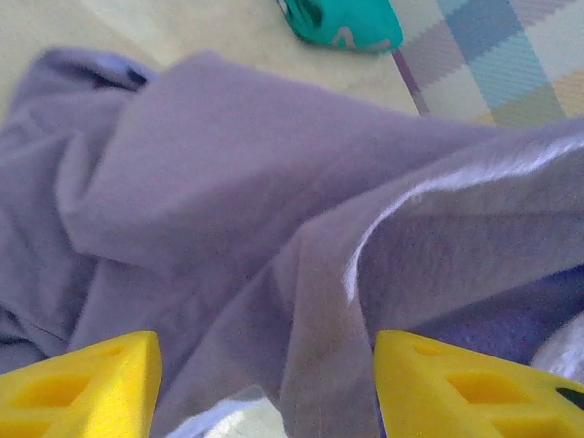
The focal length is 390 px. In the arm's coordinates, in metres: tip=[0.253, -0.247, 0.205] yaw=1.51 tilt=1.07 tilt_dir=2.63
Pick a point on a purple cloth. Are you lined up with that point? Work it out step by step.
Purple cloth: at (310, 247)
Spot straight below the gripper: (267, 351)
Gap right in the image ≈ -0.004 m
Gap up in the image ≈ 0.020 m
Image right, in the arm's axes = (cos(yaw), sin(yaw)) = (cos(1.51), sin(1.51)) = (0.061, 0.998)
Image up, in the arm's axes = (-sin(yaw), cos(yaw)) = (-0.998, 0.061)
Move = gap right * image right + gap up * image up = -0.004 * (0.061, 0.998) + 0.020 * (-0.998, 0.061) = (-0.020, -0.003) m
Goal = tip + move = (0.253, -0.247) + (-0.020, -0.003) = (0.233, -0.250) m
Length of the move = sqrt((-0.020)^2 + (-0.003)^2) = 0.02022 m
Lined up (within 0.02 m)? 0.02022 >= 0.02, so no
